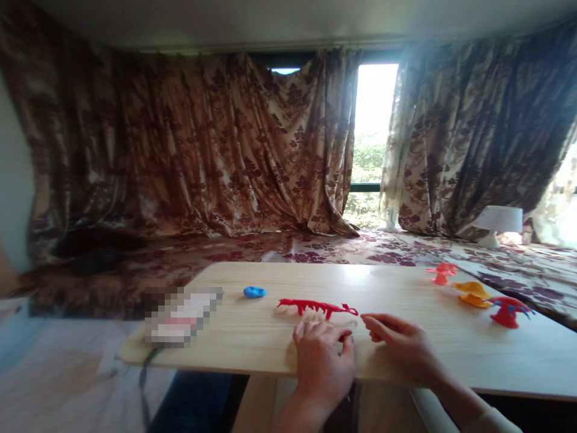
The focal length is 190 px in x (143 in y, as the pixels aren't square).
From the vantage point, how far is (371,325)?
30.1 centimetres

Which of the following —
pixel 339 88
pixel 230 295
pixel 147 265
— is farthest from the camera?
pixel 339 88

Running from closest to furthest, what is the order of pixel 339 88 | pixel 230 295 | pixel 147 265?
pixel 230 295 → pixel 147 265 → pixel 339 88

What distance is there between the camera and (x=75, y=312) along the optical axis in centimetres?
81.5

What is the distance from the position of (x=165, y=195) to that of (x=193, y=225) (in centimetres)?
39.1

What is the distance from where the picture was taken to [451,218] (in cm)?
156.9

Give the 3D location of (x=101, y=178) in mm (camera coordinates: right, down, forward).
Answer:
(-1227, -328, 1233)

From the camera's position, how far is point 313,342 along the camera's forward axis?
0.27m

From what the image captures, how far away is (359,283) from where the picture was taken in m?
0.53

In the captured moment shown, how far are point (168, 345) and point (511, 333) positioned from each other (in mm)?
604

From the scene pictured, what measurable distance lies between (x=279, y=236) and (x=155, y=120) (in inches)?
57.47

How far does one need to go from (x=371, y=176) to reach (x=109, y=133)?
26.205ft

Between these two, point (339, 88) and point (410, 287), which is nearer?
point (410, 287)

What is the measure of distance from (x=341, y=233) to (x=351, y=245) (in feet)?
0.83

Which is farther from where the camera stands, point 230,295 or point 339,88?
point 339,88

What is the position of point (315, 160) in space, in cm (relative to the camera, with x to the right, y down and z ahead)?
(20.0, -56.2, 145.6)

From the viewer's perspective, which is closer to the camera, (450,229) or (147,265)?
(147,265)

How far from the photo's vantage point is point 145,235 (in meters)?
1.48

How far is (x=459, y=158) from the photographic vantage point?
1.47 meters

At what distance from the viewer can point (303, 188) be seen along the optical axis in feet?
5.17

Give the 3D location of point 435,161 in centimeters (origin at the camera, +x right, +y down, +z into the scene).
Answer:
(105.3, -52.0, 141.5)

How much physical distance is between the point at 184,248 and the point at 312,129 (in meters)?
1.46

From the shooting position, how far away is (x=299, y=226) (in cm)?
166.4
